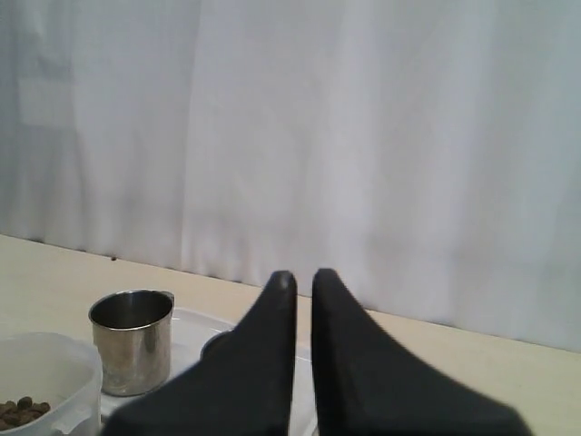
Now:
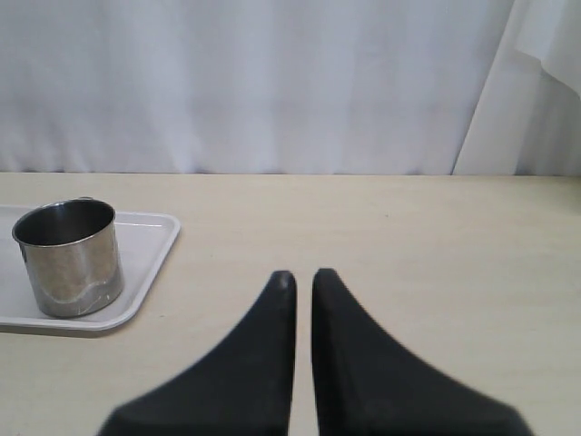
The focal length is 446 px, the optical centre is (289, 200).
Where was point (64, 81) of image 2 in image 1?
[260, 204]
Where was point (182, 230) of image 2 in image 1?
hidden
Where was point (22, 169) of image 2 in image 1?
[207, 272]
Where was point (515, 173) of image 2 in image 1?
out of view
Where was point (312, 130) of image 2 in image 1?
[496, 287]
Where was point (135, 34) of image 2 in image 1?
[330, 173]
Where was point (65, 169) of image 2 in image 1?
[242, 279]
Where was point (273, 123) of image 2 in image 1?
[452, 271]
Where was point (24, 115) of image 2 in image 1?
[222, 228]
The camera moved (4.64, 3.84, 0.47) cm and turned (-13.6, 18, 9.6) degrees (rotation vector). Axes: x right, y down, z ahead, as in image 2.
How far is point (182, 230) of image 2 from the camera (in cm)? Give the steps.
In image 1: hidden, so can't triangulate
Depth: about 55.7 cm
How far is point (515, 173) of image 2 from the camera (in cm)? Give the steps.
In image 1: out of view, so can't triangulate
Depth: about 75.3 cm
